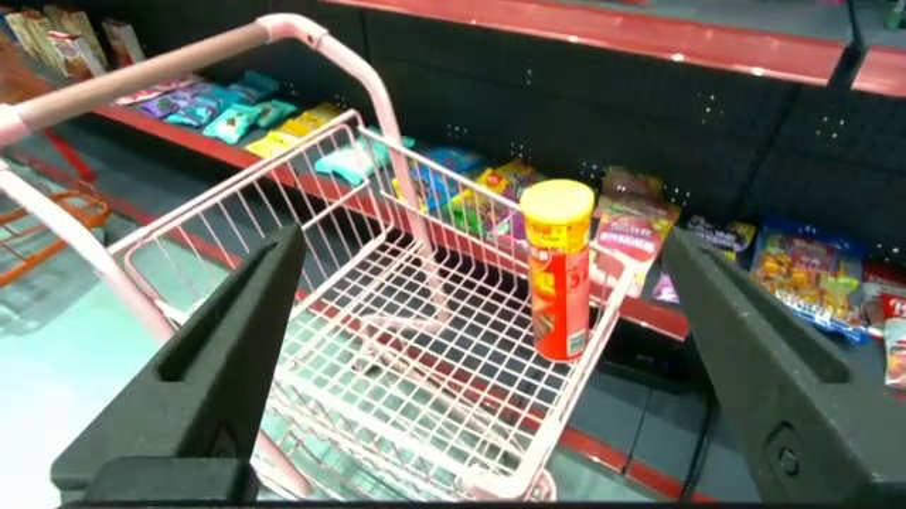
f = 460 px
I'm wondering whether the yellow lid at pixel [558, 200] is less wide than 4.3 centimeters. True or false? False.
What's the z-distance of the yellow lid at pixel [558, 200] from the camera? 44.8 centimeters.
